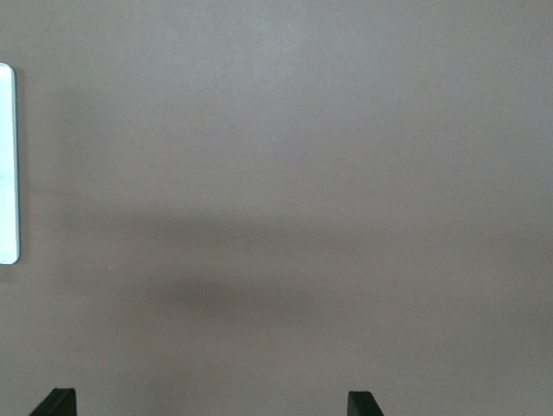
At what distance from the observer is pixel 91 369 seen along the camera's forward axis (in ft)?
1.925

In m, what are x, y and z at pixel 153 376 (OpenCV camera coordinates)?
(-0.164, 0.224, 0.594)

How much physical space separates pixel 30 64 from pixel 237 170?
0.865ft

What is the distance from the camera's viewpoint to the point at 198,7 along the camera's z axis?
0.505 m

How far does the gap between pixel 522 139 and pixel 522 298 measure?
202 millimetres

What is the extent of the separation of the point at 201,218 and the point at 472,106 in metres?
0.341

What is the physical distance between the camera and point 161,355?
58.9cm

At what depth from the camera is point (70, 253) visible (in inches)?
21.76

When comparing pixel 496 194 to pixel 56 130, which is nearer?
pixel 56 130

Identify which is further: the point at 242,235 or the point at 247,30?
the point at 242,235

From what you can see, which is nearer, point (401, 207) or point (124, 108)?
point (124, 108)

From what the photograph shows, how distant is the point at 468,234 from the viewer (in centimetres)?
57.9

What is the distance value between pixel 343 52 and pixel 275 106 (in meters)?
0.095

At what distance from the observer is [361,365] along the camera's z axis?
608 millimetres

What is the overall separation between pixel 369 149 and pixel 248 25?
0.196 meters

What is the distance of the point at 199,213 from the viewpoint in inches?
21.76

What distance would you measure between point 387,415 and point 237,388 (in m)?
0.208

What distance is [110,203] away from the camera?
0.543 metres

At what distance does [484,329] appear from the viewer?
607 mm

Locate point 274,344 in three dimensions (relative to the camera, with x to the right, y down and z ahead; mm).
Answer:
(-3, 177, 595)

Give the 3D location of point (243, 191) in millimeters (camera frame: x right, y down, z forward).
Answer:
(-40, -19, 551)
